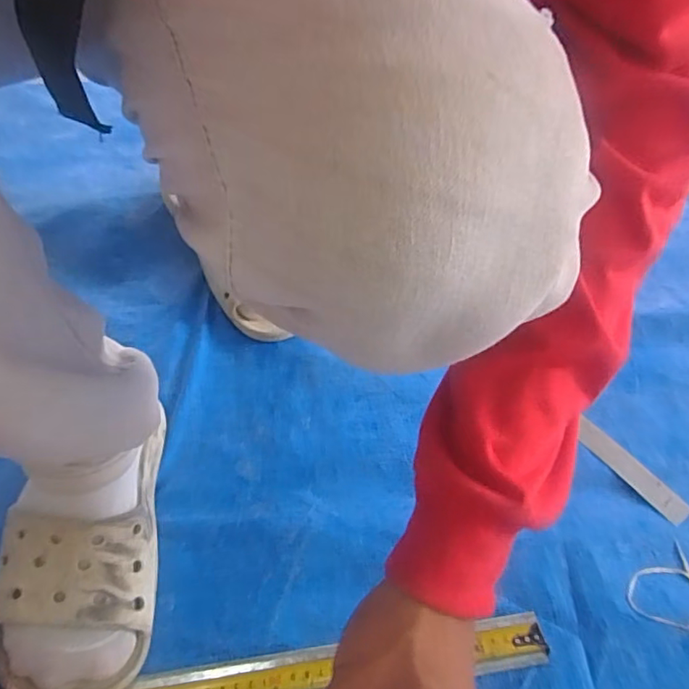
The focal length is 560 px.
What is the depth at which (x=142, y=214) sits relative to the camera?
68.8cm

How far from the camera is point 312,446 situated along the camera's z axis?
50.5 centimetres

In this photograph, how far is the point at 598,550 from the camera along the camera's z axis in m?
0.435

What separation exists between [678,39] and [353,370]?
371 mm

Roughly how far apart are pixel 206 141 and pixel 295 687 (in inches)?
13.96

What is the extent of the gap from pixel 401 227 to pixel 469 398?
134mm

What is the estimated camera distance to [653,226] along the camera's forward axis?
24.8 centimetres

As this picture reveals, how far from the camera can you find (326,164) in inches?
6.14

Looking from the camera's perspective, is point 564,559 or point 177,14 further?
point 564,559

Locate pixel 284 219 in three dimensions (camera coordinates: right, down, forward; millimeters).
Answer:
(-17, -34, 166)

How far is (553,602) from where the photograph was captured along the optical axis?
41.3 cm

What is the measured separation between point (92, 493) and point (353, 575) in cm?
20.4

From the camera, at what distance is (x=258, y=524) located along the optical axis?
45.5cm

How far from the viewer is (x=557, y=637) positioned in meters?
0.396

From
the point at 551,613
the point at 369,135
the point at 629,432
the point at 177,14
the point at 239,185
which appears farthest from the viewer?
the point at 629,432

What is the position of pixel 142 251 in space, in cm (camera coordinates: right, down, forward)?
(-22.5, -9.8, 66.1)

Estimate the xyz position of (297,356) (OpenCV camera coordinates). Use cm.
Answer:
(-4.6, 1.6, 56.6)

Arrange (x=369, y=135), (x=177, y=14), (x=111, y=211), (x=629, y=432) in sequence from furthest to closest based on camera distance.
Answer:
1. (x=111, y=211)
2. (x=629, y=432)
3. (x=177, y=14)
4. (x=369, y=135)

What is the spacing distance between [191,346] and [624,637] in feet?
1.544

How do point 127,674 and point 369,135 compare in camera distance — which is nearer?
point 369,135

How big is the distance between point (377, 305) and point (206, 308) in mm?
475

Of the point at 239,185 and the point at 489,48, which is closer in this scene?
the point at 489,48

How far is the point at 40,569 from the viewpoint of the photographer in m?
0.383
